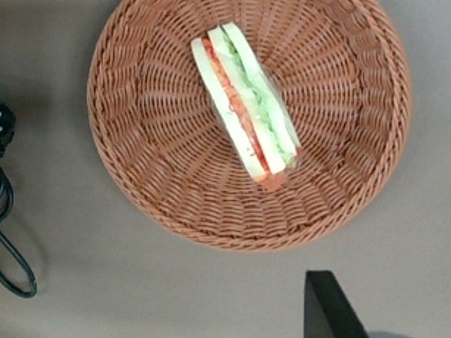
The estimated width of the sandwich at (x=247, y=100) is 5.2 centimetres.
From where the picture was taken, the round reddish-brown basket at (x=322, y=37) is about 53.5 centimetres away.
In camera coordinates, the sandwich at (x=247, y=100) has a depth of 48.2 centimetres.
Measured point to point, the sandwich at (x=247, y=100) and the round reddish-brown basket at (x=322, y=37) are 10.8 centimetres apart.
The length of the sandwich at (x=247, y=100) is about 14.8 centimetres.
